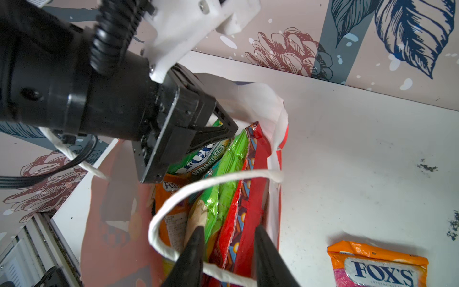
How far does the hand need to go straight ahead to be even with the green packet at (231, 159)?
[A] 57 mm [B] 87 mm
B
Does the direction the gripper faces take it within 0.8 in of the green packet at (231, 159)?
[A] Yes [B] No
A
